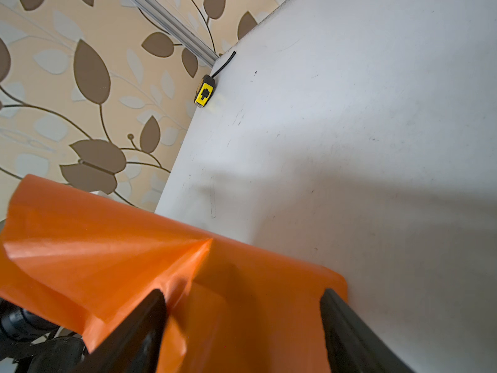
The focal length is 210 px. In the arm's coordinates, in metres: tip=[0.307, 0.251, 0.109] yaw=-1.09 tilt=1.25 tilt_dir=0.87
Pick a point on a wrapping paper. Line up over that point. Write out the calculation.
Wrapping paper: at (84, 253)
Going straight down, the gripper lands at: (242, 301)
Gap right in the picture ≈ -0.033 m
Gap up in the picture ≈ 0.015 m
Picture right, in the arm's axes = (cos(yaw), sin(yaw)) = (cos(-1.09), sin(-1.09)) = (0.462, -0.887)
Picture up, in the arm's axes = (-sin(yaw), cos(yaw)) = (0.887, 0.462)
Move = gap right * picture right + gap up * picture up = -0.033 * (0.462, -0.887) + 0.015 * (0.887, 0.462) = (-0.002, 0.036) m
New position = tip + move = (0.307, 0.251) + (-0.002, 0.036) = (0.305, 0.287) m
Distance to move = sqrt((-0.002)^2 + 0.036^2) = 0.036 m
Lined up before moving (within 0.02 m)? 0.036 >= 0.02, so no
